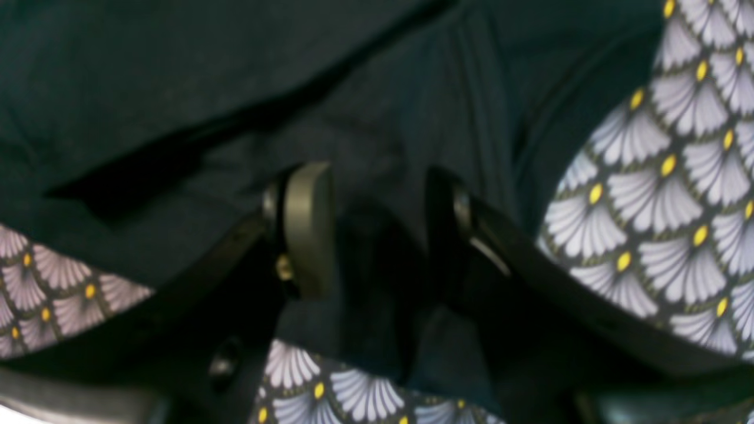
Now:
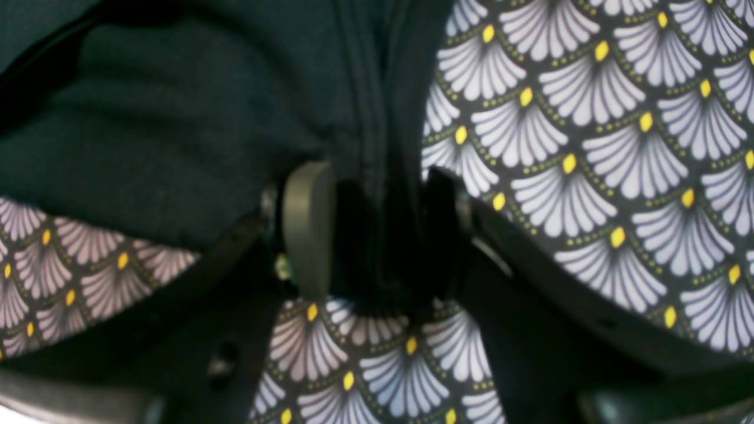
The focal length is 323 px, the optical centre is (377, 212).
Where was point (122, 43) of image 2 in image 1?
[251, 166]
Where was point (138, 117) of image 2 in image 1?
hidden
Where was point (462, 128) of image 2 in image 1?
hidden
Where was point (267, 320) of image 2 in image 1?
on the gripper
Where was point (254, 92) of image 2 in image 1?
[369, 229]
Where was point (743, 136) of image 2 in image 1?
out of view
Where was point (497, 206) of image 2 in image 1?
hidden
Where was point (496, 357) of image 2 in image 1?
on the gripper
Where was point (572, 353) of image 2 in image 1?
on the gripper
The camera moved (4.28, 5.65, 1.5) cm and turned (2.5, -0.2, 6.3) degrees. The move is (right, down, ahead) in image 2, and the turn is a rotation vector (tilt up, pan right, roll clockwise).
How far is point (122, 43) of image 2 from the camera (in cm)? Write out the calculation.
Same point in image 1: (251, 166)
Lens distortion: small
Corrected for the turn = (251, 166) rotated by (-2.5, 0.2, -6.3) degrees = (249, 194)
Shift in y = 194 - 43 = 151 px
Pixels from centre = 194 - 212 = -18 px
Depth = (focal length · move down - pixels from centre · move ahead) / shift = (323 · 5.65 - (-18) · 1.5) / 151 = (1824.95 - (-27)) / 151 = 1851.95 / 151 = 12.3 cm
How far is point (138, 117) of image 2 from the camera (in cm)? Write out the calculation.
Same point in image 1: hidden, so can't triangulate
Estimated depth ≈ 12.1 cm
